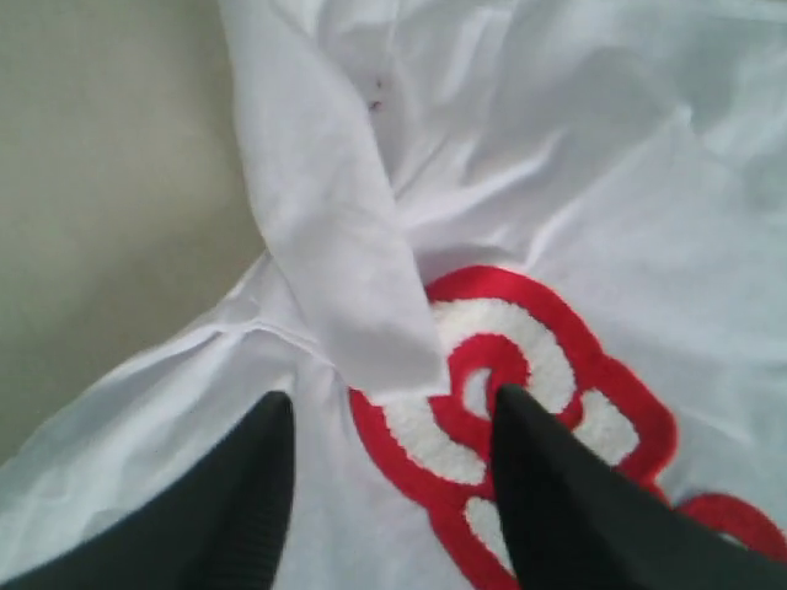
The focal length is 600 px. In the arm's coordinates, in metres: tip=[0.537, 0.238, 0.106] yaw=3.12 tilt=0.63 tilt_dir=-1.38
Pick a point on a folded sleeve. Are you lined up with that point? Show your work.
Folded sleeve: pixel (333, 246)
Going straight down, the gripper lands at: (428, 433)
Error right in the image: about -0.035 m
Error up in the image: about 0.068 m
Image right, in the arm's axes = (cos(yaw), sin(yaw)) = (cos(3.12), sin(3.12)) = (-1.000, 0.022)
Image up, in the arm's axes = (-sin(yaw), cos(yaw)) = (-0.022, -1.000)
Move = error right * image right + error up * image up = -0.035 * (-1.000, 0.022) + 0.068 * (-0.022, -1.000) = (0.034, -0.069) m
New position = tip + move = (0.537, 0.238) + (0.034, -0.069) = (0.571, 0.169) m
Length of the move = sqrt(0.034^2 + (-0.069)^2) = 0.077 m
Lined up (within 0.02 m)? 0.077 >= 0.02, so no
